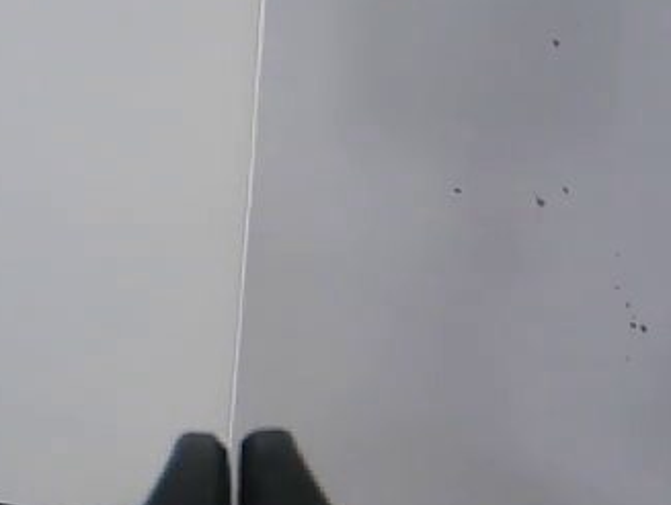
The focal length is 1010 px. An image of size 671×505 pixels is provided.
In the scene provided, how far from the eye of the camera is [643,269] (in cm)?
85.8

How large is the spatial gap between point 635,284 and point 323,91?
43.3 cm

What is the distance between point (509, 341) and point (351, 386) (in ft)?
0.71

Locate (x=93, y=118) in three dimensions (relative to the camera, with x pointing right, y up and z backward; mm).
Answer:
(-264, 147, -1082)

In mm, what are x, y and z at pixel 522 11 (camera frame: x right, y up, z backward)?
(171, 222, -949)

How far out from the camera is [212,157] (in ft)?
3.90

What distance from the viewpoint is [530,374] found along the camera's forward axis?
93.2 cm

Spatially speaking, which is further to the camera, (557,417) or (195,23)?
(195,23)

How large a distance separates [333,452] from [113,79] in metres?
0.48

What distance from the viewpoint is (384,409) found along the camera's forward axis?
106.3 cm

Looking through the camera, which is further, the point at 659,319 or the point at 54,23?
the point at 54,23

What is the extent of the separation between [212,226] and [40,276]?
22.5cm

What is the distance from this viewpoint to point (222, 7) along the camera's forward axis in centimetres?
117.6

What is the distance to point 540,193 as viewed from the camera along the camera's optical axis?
3.051ft

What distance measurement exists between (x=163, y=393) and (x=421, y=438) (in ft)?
1.07

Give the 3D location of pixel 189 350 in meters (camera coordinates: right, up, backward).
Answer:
(-0.174, -0.116, -1.197)

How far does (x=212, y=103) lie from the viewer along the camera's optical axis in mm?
1180

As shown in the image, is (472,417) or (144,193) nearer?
(472,417)

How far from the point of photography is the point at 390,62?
41.98 inches

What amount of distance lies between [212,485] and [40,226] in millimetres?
1002

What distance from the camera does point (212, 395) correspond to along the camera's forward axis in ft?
4.01

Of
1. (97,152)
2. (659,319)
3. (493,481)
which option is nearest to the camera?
(659,319)

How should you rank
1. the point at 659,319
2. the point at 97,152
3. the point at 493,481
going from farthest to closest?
the point at 97,152, the point at 493,481, the point at 659,319
